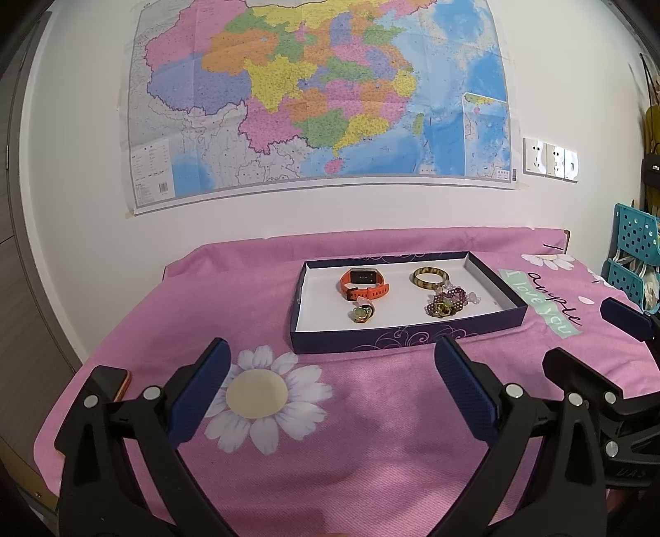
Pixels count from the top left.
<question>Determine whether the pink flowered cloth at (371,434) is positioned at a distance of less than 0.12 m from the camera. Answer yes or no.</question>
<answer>No.</answer>
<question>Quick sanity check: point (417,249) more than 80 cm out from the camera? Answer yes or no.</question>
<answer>No.</answer>
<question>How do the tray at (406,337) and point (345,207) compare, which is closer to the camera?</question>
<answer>The tray at (406,337).</answer>
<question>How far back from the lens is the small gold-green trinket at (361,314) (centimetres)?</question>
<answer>31.3 cm.</answer>
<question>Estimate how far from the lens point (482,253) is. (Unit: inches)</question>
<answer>17.5 in.</answer>
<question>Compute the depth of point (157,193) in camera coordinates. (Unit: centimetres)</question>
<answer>47.5 cm.</answer>
